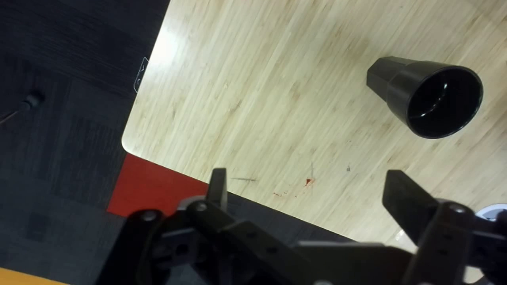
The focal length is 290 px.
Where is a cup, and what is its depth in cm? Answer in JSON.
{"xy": [408, 89], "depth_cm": 29.8}
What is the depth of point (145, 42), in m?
1.180
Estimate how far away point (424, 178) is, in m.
0.502
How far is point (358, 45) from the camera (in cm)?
39.5
